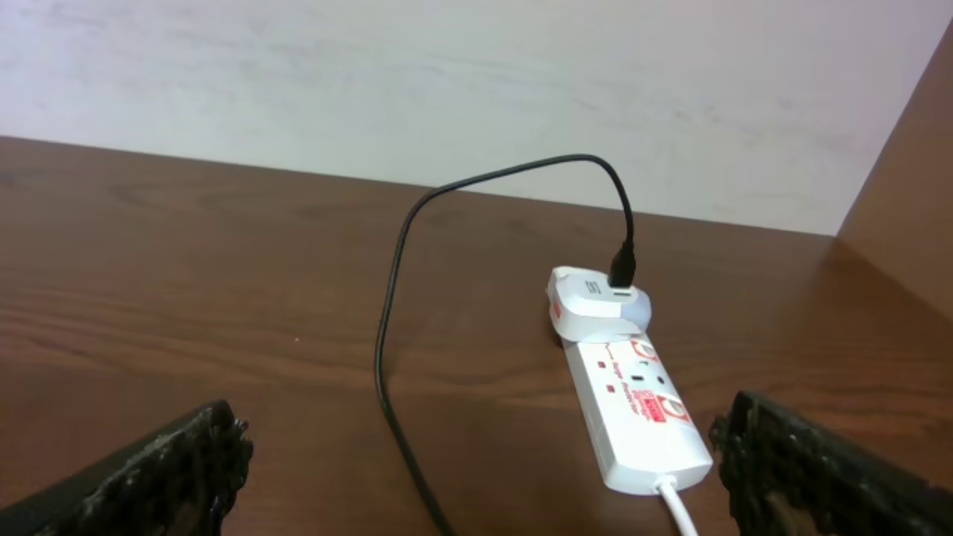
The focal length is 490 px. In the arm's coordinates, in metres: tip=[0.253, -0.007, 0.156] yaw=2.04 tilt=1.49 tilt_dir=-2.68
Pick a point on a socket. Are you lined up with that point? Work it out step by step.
Socket: pixel (633, 410)
Where the gripper would land if lowered straight down: below the picture
Error right in the picture ≈ 0.113 m
Error up in the picture ≈ 0.147 m
Picture right, in the arm's axes = (cos(yaw), sin(yaw)) = (cos(2.04), sin(2.04)) = (-0.452, 0.892)
Picture up, in the arm's axes = (-sin(yaw), cos(yaw)) = (-0.892, -0.452)
Move = error right · picture right + error up · picture up = 0.113 · (-0.452, 0.892) + 0.147 · (-0.892, -0.452) = (-0.182, 0.034) m
New position = tip + move = (0.253, -0.007) + (-0.182, 0.034) = (0.071, 0.027) m
Length of the move = √((-0.182)² + 0.034²) = 0.185 m
Lined up (within 0.02 m)? 0.185 ≥ 0.02, so no
